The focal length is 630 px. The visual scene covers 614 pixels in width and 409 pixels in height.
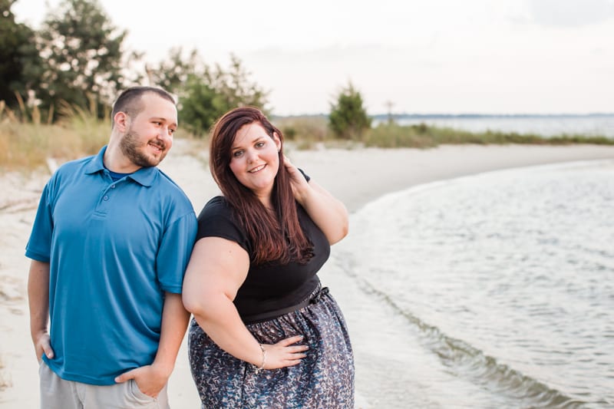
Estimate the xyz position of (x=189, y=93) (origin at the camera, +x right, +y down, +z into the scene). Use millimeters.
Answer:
(-3289, -3127, 17641)

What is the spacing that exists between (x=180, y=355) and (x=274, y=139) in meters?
2.22

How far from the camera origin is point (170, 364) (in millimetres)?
2156

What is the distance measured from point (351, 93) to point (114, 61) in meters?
12.1

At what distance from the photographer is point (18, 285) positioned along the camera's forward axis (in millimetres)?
4793

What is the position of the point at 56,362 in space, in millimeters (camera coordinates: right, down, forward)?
(-885, 558, 2217)

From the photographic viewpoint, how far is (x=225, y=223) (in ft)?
7.49

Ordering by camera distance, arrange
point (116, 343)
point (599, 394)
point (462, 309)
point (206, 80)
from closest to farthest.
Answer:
point (116, 343)
point (599, 394)
point (462, 309)
point (206, 80)

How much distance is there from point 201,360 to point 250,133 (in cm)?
90

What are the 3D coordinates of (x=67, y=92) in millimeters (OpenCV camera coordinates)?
(-10321, -4822, 27016)

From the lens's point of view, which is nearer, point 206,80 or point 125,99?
point 125,99

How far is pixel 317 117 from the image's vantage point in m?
24.7

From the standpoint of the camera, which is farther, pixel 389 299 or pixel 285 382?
pixel 389 299

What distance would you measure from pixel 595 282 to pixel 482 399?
381 centimetres

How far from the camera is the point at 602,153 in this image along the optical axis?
1094 inches

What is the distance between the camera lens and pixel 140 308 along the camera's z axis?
7.06ft

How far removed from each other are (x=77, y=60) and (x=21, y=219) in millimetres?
23951

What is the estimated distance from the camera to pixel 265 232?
232 centimetres

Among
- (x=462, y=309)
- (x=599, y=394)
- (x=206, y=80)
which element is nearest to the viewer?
(x=599, y=394)

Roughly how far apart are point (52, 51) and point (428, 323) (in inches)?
1041

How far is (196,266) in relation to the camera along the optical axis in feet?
7.17

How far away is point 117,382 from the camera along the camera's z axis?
2.14 metres

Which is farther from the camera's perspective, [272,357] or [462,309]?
[462,309]
